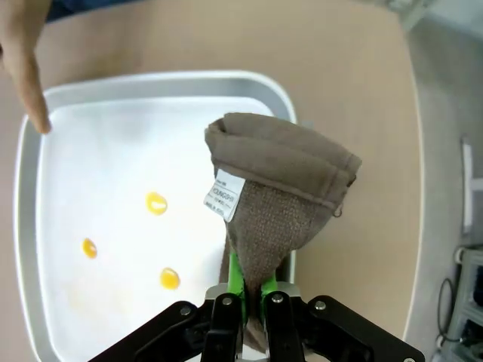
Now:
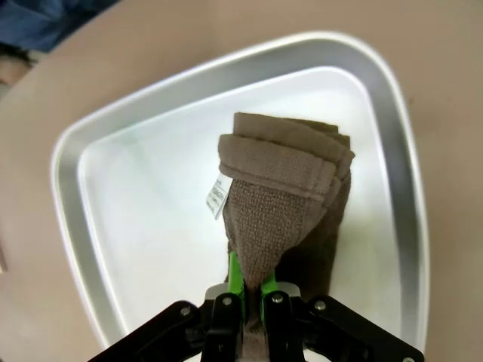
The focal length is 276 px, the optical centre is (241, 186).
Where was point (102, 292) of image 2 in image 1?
[31, 234]
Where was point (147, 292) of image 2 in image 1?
[70, 242]
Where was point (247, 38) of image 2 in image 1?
[204, 63]
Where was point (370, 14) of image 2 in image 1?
[300, 70]
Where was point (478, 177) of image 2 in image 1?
[354, 207]
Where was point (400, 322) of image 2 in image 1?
hidden
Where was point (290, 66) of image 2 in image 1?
[226, 92]
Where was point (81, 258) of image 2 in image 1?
[23, 199]
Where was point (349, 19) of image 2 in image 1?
[282, 69]
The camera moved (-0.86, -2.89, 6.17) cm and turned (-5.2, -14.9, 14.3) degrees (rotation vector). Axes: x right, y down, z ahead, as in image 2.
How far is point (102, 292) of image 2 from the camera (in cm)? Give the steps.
Match in image 1: (31, 234)
Lens distortion: too large to triangulate
Estimated depth ~ 24.0 cm
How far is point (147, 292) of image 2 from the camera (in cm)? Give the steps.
Match in image 1: (70, 242)
Lens distortion: too large to triangulate
Estimated depth ~ 23.4 cm
